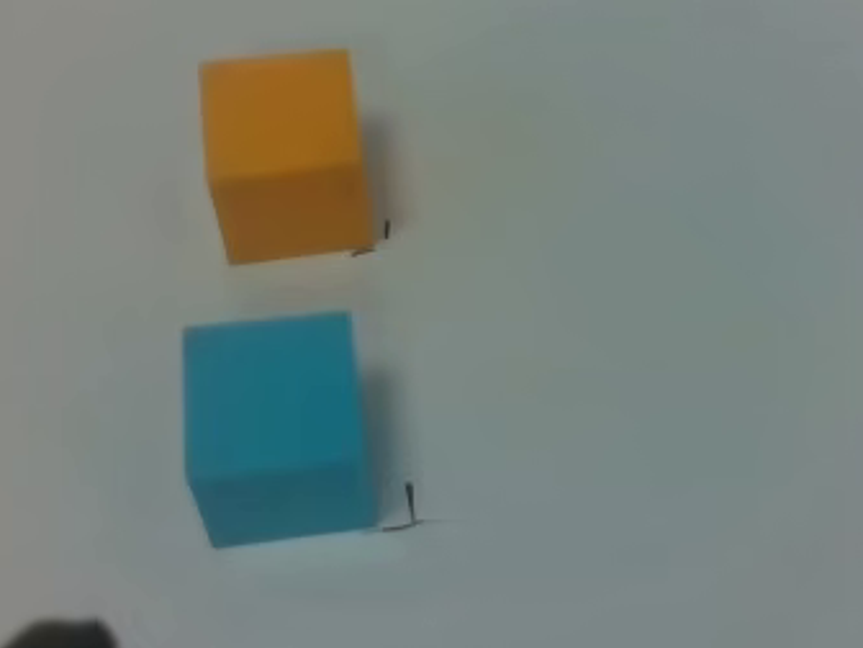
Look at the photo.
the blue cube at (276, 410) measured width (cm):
4
